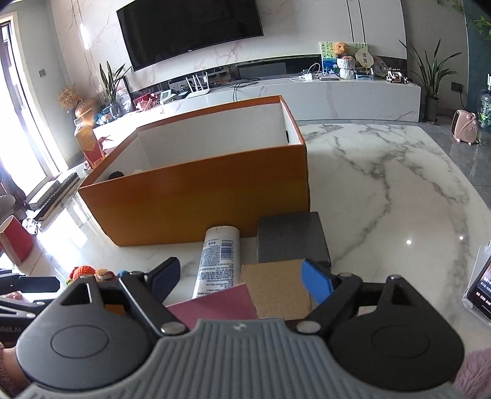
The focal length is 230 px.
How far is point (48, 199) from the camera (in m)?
0.499
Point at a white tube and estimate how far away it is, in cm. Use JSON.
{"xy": [219, 261], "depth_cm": 24.1}
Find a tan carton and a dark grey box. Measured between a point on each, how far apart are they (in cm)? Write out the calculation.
Tan carton: pixel (278, 287), depth ≈ 17.9 cm
Dark grey box: pixel (291, 239), depth ≈ 22.9 cm
Offset in the image plane ≈ 3.9 cm
Depth offset = 22.9 − 17.9 = 5.0 cm
Distance = √(offset in the image plane² + depth offset²) = √(3.9² + 5.0²) = 6.3 cm
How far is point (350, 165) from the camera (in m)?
0.366
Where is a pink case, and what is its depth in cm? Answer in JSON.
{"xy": [215, 302], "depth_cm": 13.4}
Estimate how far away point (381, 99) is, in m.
1.323
